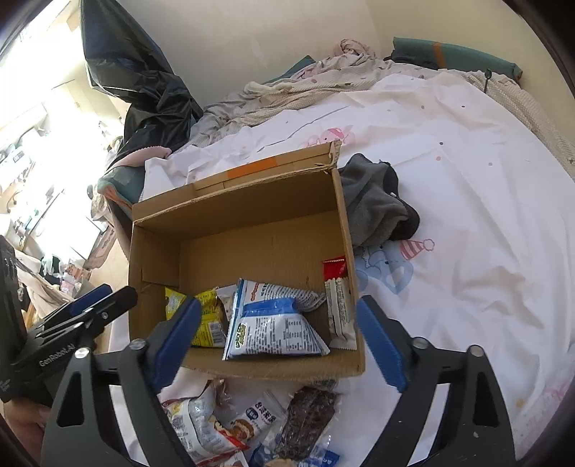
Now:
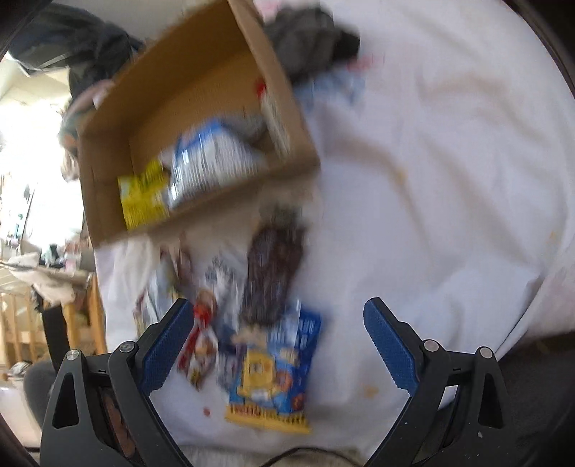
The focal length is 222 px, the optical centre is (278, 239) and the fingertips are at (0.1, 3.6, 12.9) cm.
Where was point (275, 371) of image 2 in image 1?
out of view
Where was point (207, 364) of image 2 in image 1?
out of view
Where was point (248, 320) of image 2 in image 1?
[283, 455]
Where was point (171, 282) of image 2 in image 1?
[213, 410]
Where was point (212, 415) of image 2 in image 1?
out of view
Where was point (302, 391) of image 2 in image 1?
out of view
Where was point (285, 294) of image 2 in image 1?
[316, 439]
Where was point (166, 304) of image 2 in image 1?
[207, 431]
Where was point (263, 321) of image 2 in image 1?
[295, 457]
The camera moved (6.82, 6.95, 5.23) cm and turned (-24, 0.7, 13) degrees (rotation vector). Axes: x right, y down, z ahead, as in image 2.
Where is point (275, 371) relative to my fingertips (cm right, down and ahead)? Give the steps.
In image 1: out of view, so can't triangulate
Depth by eye ~ 14.1 cm
Right of the camera ~ -0.2 cm
Down from the camera ~ 9.6 cm
Offset = (right, down, depth) - fingertips = (-0.2, 9.6, 14.1) - (0.1, 3.6, 12.9) = (-0.3, 6.0, 1.2) cm
Between the fingers? no
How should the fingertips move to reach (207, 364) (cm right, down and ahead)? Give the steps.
In image 1: out of view, so can't triangulate
Depth by eye ~ 18.7 cm
Right of the camera ~ -7.0 cm
Down from the camera ~ 12.4 cm
Offset = (right, down, depth) - fingertips = (-7.0, 12.4, 18.7) - (0.1, 3.6, 12.9) = (-7.1, 8.8, 5.8) cm
Between the fingers? no
